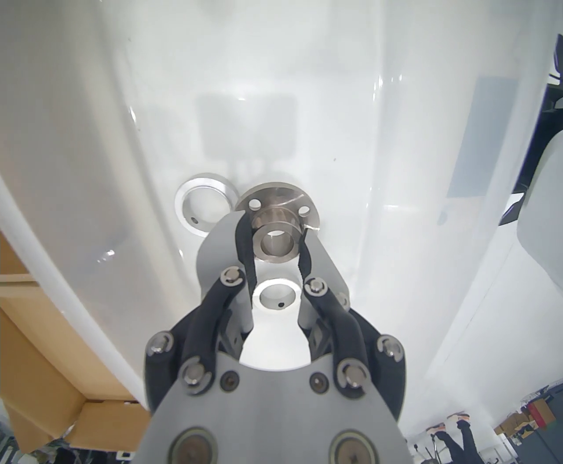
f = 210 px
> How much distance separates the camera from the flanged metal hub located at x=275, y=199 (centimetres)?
12.5 cm
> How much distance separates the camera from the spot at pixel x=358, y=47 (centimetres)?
12.6 cm
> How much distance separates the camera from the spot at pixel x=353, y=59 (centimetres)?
12.9 cm
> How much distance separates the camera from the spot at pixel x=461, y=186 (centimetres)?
17.6 cm
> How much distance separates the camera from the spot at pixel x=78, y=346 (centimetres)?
24.8 cm
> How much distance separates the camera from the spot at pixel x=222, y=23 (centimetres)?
11.7 cm
